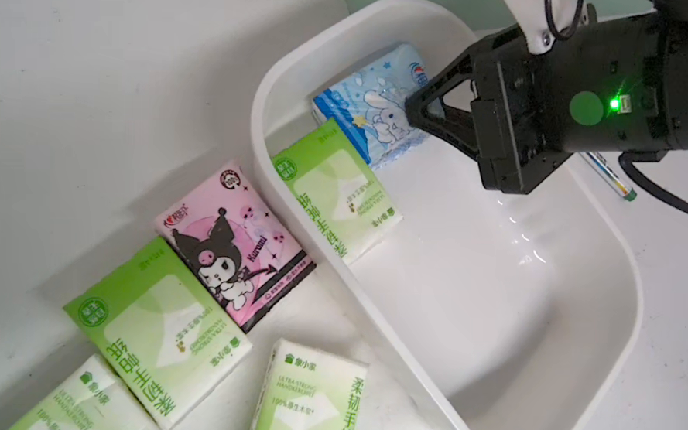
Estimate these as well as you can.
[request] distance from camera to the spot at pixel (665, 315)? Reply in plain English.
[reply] From the viewpoint of this photo, the spot at pixel (665, 315) is 16 inches away.
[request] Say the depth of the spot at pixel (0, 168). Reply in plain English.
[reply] The camera sees the spot at pixel (0, 168) at a depth of 11 inches.
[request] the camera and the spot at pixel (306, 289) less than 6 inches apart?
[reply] No.
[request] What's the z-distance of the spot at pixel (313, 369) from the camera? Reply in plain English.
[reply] The z-distance from the camera to the spot at pixel (313, 369) is 11 inches.
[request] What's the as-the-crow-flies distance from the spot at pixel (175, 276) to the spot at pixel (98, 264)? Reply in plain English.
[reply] The direct distance between the spot at pixel (175, 276) and the spot at pixel (98, 264) works out to 2 inches.
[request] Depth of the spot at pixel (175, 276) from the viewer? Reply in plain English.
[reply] From the lens, the spot at pixel (175, 276) is about 11 inches away.
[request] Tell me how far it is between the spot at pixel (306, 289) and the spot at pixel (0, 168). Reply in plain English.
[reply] The distance separating the spot at pixel (306, 289) and the spot at pixel (0, 168) is roughly 7 inches.
